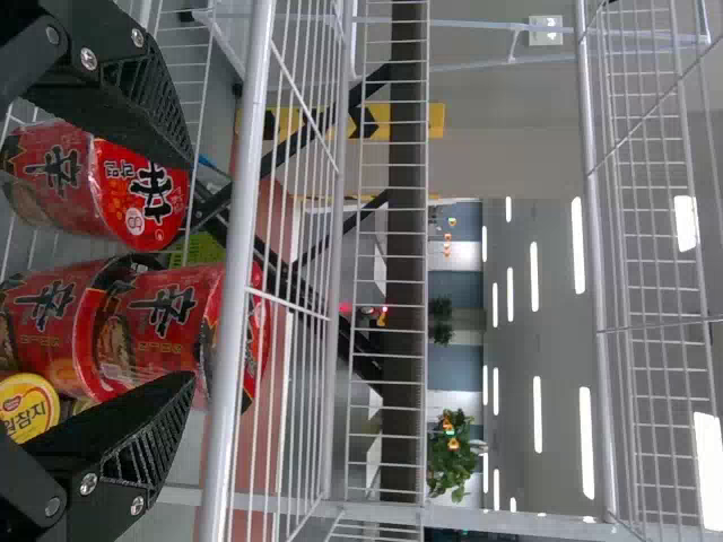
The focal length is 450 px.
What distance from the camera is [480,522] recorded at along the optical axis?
41.7 cm

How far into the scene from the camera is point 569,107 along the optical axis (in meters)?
1.524

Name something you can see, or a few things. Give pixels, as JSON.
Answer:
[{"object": "yellow can", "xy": [28, 409]}]

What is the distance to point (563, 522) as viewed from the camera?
41.2 cm
